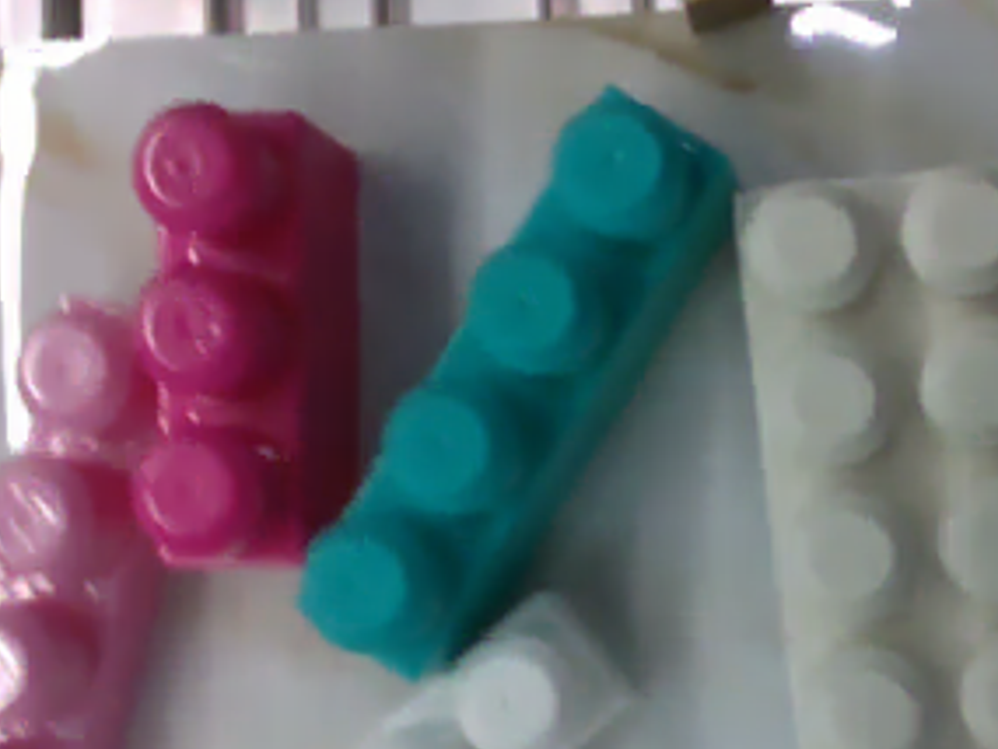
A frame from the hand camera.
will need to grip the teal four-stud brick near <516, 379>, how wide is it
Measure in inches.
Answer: 1.6 inches
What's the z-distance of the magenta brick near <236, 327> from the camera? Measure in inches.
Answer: 12.4 inches
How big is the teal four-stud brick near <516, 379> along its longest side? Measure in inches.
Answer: 4.7 inches
